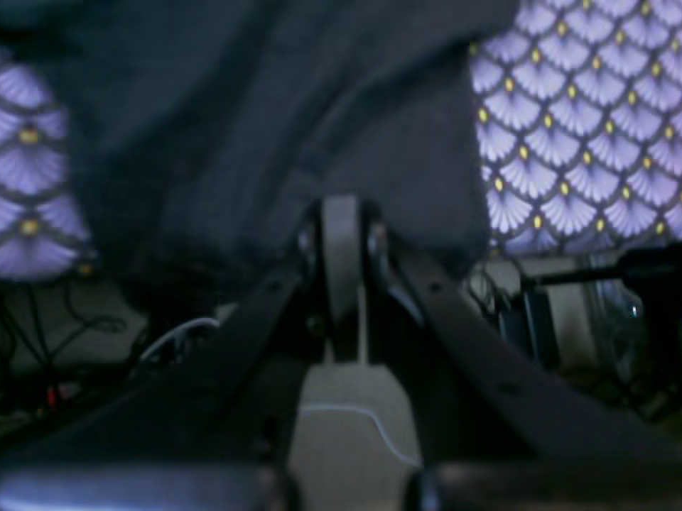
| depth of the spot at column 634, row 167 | 8.3 in. |
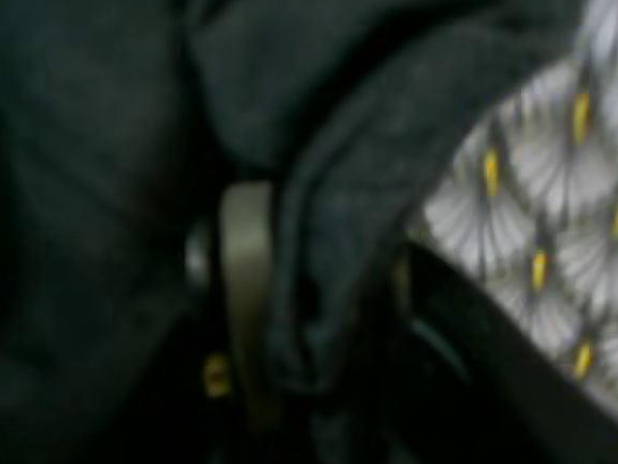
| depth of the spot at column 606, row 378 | 6.2 in. |
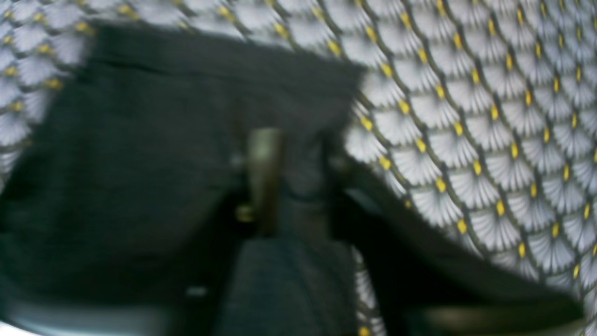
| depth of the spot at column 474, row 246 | 6.0 in. |
